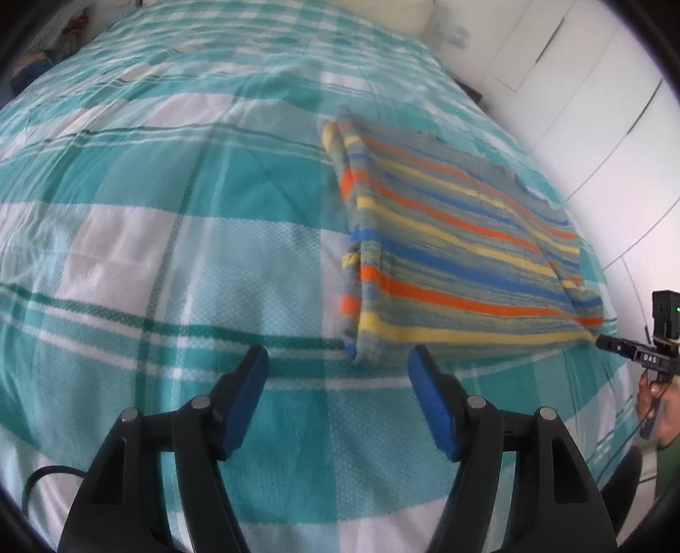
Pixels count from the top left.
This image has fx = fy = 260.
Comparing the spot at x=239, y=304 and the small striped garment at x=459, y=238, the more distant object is the small striped garment at x=459, y=238.
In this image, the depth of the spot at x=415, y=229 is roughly 19.1 centimeters.
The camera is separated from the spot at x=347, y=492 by 9.6 centimeters.
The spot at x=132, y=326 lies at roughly 10.6 centimeters from the camera.
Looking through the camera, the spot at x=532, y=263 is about 23.6 centimeters away.
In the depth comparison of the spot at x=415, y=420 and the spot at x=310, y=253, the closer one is the spot at x=415, y=420.
